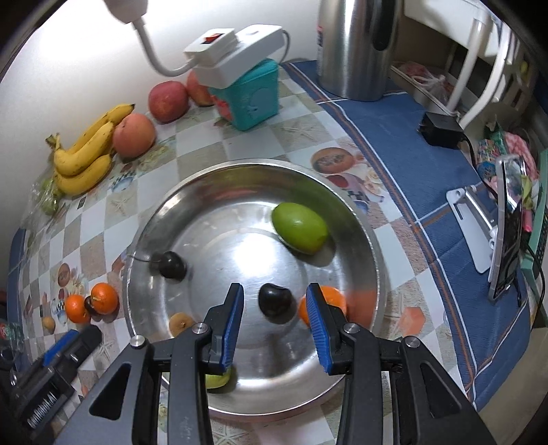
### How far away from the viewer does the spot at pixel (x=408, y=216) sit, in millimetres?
198 mm.

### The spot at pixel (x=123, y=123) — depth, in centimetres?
23 cm.

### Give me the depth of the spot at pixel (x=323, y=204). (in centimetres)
19 cm.

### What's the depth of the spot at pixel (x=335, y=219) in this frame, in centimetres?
19 cm.

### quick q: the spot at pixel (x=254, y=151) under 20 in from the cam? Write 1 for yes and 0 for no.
1

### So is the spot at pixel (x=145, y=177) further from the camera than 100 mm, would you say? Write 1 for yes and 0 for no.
1

